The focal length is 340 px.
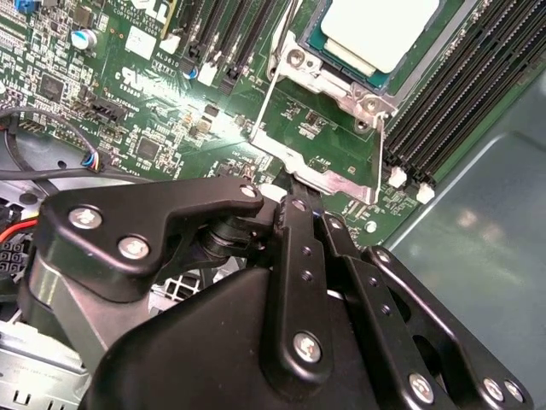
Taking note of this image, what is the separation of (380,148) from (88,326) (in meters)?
0.167

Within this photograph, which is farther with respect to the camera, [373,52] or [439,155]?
[439,155]

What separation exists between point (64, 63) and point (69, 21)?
0.021 metres

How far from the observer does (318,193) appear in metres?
0.155

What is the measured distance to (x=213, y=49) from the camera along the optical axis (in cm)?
16.5

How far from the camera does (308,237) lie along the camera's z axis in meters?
0.102

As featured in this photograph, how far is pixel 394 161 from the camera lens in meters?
0.186

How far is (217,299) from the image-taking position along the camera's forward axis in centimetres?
7.2

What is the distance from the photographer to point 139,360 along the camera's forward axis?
0.174ft

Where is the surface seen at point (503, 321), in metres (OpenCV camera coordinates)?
(0.167, 0.085, 0.240)

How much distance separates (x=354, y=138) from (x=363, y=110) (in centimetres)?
1.8

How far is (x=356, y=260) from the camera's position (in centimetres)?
10.2

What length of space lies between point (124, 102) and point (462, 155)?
0.194 metres

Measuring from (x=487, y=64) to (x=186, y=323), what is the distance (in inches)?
7.42

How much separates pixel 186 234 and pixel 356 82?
12.5cm

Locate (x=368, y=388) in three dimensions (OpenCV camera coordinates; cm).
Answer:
(2.0, 3.8, 7.0)

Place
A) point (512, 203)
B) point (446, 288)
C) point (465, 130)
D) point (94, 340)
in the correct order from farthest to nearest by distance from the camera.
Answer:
point (446, 288), point (465, 130), point (512, 203), point (94, 340)

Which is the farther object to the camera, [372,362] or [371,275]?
[371,275]

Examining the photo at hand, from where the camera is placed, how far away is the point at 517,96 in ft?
0.583

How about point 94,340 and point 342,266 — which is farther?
point 342,266

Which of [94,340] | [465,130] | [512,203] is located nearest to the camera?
[94,340]

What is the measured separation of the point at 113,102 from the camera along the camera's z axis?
7.29 inches

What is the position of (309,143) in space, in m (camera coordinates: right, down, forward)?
(0.022, -0.035, 0.195)
